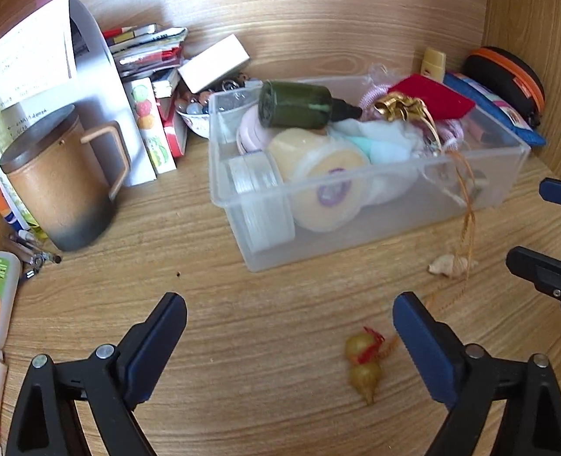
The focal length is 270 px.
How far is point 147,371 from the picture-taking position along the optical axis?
0.225 feet

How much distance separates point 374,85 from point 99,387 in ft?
0.962

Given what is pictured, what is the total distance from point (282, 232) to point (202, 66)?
0.669 feet

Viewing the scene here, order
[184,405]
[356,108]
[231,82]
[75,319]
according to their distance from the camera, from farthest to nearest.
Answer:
[231,82]
[356,108]
[75,319]
[184,405]

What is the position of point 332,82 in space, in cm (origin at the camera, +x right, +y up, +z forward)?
(5.2, 14.7, 23.9)

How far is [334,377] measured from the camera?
0.133 m

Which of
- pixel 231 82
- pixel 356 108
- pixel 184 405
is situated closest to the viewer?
pixel 184 405

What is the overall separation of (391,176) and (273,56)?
0.874 ft

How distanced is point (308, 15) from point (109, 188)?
316mm

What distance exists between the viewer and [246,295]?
6.83 inches

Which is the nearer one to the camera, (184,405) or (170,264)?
(184,405)

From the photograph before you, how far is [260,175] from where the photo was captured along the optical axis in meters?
0.152

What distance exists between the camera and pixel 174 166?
27.5 cm

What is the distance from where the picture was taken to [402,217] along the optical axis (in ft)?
0.597

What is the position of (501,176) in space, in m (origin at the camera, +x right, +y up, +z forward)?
(0.190, 0.043, 0.169)

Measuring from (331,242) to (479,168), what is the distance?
126 millimetres

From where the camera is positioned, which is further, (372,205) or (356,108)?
(356,108)

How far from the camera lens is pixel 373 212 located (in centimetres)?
16.6

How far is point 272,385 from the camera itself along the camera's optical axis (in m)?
0.133

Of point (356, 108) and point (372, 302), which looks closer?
point (372, 302)

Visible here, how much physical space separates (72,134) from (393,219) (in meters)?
0.259

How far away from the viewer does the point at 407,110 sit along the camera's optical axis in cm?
18.4

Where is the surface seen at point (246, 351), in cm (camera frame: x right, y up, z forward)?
(-2.1, -7.4, 14.8)
